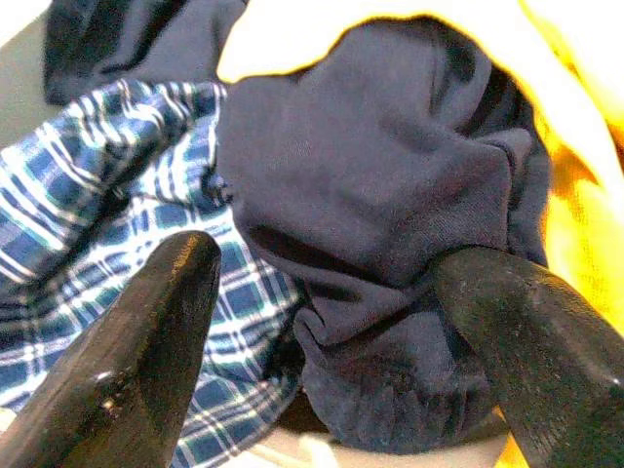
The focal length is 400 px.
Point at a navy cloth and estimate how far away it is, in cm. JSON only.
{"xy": [386, 156], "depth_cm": 10.3}
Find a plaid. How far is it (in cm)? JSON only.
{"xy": [79, 202], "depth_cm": 17.5}
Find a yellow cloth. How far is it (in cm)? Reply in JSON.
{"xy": [558, 46], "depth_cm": 9.9}
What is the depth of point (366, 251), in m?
0.112
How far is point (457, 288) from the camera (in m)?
0.084
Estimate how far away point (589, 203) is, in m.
0.103
